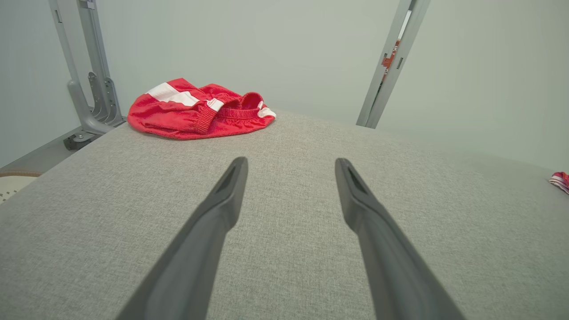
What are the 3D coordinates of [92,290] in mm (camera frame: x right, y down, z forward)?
(-148, 107, 157)

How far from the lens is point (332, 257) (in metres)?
0.205

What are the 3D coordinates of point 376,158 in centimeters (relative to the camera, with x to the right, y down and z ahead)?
(15.2, 1.0, 35.7)

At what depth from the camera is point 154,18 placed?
692 millimetres

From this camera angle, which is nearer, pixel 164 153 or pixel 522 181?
pixel 164 153

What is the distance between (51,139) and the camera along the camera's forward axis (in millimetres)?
685

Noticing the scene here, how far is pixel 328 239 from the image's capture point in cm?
21.8

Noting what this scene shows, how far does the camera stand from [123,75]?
81.5 centimetres

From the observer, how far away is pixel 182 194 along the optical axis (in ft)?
0.777

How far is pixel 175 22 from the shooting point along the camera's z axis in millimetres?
693

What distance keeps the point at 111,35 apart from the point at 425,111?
113.6cm

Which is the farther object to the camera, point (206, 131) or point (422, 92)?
point (422, 92)

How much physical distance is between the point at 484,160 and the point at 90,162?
0.682 meters

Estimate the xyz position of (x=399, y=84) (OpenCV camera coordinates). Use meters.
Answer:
(0.378, -0.223, 0.708)

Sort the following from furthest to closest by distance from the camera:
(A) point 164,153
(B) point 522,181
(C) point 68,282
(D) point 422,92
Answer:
(D) point 422,92, (B) point 522,181, (A) point 164,153, (C) point 68,282

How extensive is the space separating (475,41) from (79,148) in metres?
1.375

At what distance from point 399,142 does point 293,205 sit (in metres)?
0.308

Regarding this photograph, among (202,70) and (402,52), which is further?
(202,70)

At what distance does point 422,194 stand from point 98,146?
1.511 feet

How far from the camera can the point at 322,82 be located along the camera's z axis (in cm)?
73.4

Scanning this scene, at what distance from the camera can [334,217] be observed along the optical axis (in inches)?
9.46

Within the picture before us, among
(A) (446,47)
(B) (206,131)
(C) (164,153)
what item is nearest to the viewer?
(C) (164,153)

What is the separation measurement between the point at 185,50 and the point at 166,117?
52.4 centimetres
